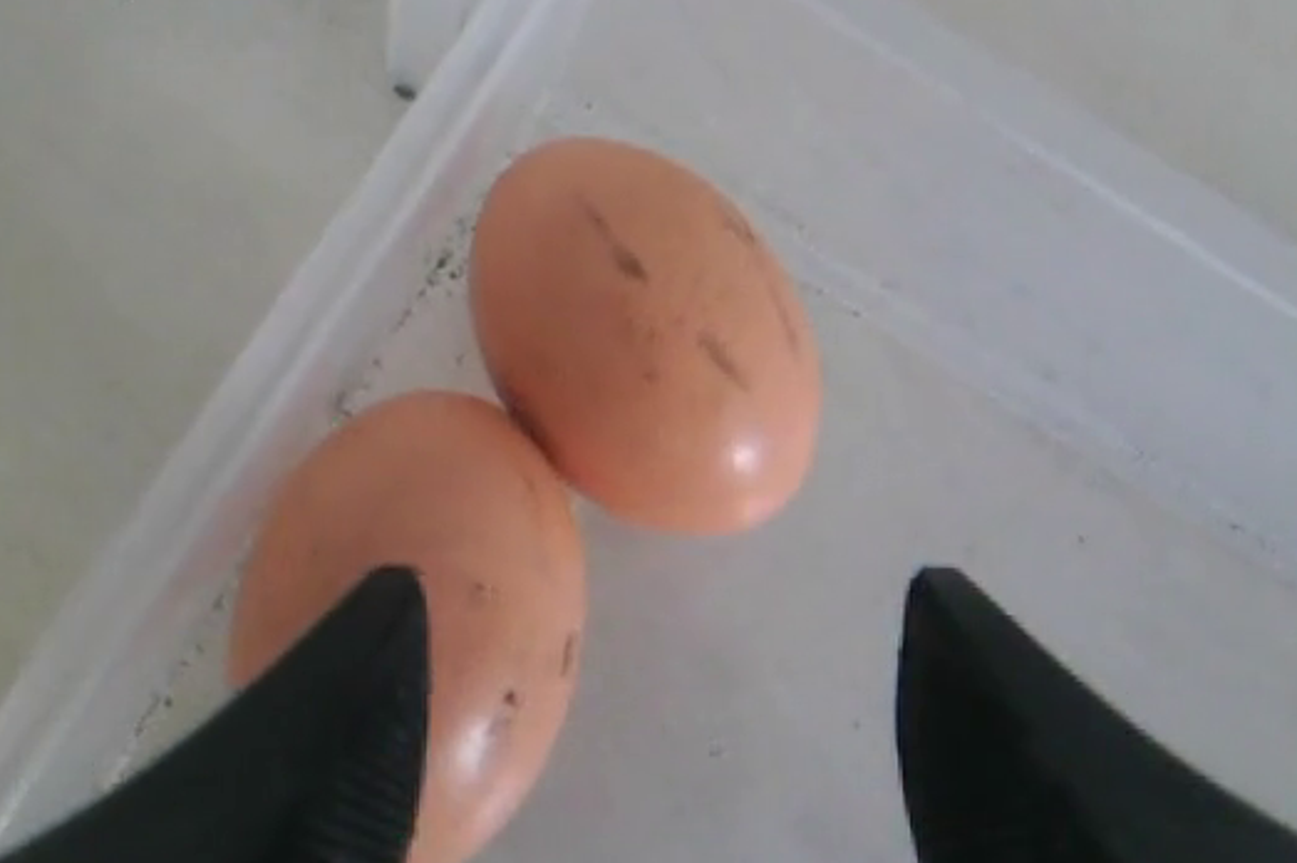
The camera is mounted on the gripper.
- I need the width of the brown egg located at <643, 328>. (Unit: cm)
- About 3.9cm
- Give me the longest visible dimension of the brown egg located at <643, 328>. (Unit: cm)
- About 5.6cm
